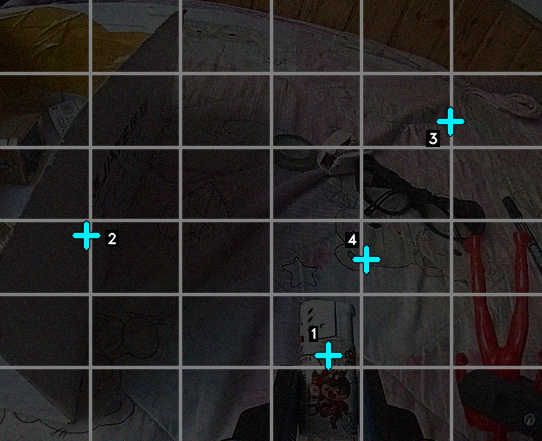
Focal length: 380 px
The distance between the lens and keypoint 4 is 30.2 centimeters.
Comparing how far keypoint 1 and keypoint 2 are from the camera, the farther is keypoint 2.
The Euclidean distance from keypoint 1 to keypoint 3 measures 55.7 centimeters.
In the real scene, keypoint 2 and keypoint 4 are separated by 21.4 centimeters, point to point.
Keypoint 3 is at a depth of 55.5 centimeters.
